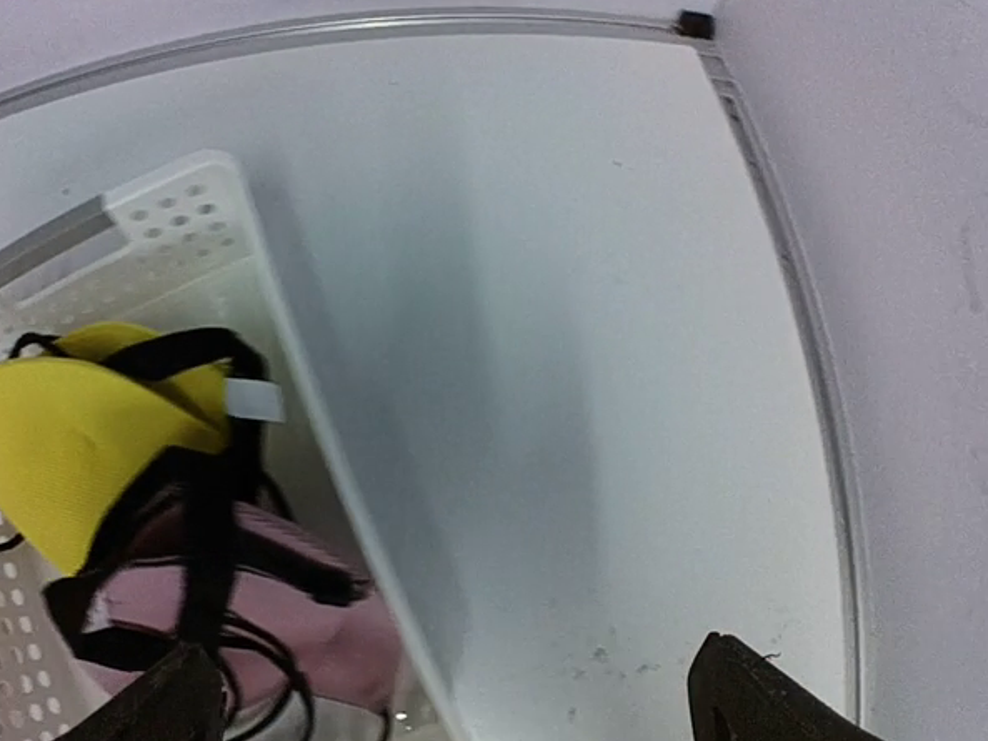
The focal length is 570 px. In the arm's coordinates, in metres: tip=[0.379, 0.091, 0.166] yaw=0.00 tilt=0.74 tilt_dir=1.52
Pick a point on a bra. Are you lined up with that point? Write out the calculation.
Bra: pixel (77, 442)
Going straight down, the gripper lands at: (443, 602)
Gap right in the image ≈ -0.162 m
Gap up in the image ≈ 0.064 m
Image right, in the arm's axes = (cos(yaw), sin(yaw)) = (cos(0.00), sin(0.00)) = (1.000, 0.000)
Image up, in the arm's axes = (-sin(yaw), cos(yaw)) = (0.000, 1.000)
Move = gap right × image right + gap up × image up = -0.162 × (1.000, 0.000) + 0.064 × (0.000, 1.000) = (-0.162, 0.064) m
Goal = tip + move = (0.379, 0.091) + (-0.162, 0.064) = (0.217, 0.155) m
Distance to move = √((-0.162)² + 0.064²) = 0.174 m
Lined up (within 0.02 m)? 0.174 ≥ 0.02, so no
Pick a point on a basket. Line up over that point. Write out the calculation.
Basket: pixel (262, 293)
Going straight down, the gripper lands at: (443, 602)
Gap right in the image ≈ -0.097 m
Gap up in the image ≈ 0.157 m
Image right, in the arm's axes = (cos(yaw), sin(yaw)) = (cos(0.00), sin(0.00)) = (1.000, 0.000)
Image up, in the arm's axes = (-sin(yaw), cos(yaw)) = (0.000, 1.000)
Move = gap right × image right + gap up × image up = -0.097 × (1.000, 0.000) + 0.157 × (0.000, 1.000) = (-0.097, 0.157) m
Goal = tip + move = (0.379, 0.091) + (-0.097, 0.157) = (0.282, 0.248) m
Distance to move = √((-0.097)² + 0.157²) = 0.185 m
Lined up already (within 0.02 m)? 0.185 ≥ 0.02, so no
